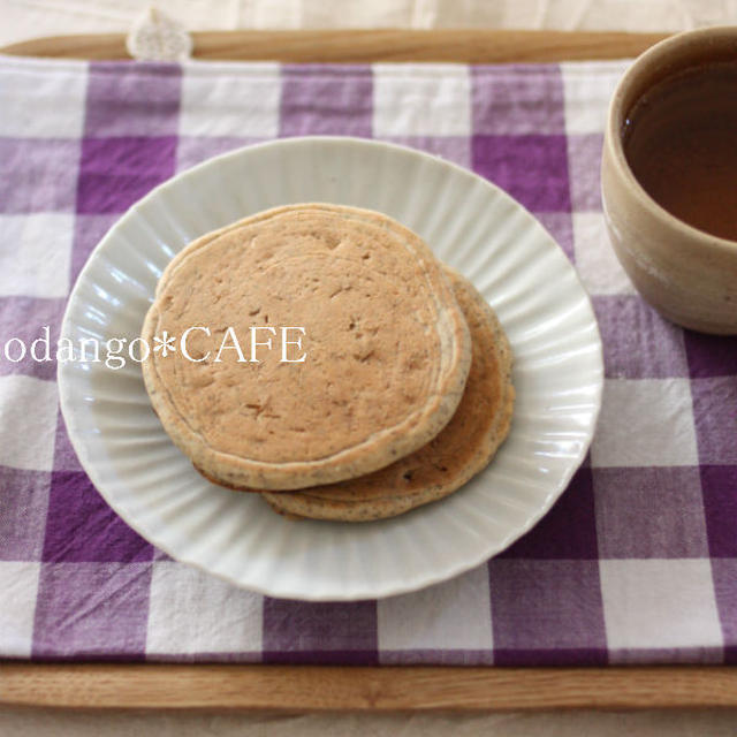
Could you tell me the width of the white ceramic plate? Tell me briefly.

For the white ceramic plate, the width is 7.5 inches.

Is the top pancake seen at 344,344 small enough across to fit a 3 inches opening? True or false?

false

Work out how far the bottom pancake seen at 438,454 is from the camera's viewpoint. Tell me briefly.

The camera is separated from the bottom pancake seen at 438,454 by 19.8 inches.

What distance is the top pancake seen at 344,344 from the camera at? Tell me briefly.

Along the camera's viewing axis, the top pancake seen at 344,344 is 19.5 inches out.

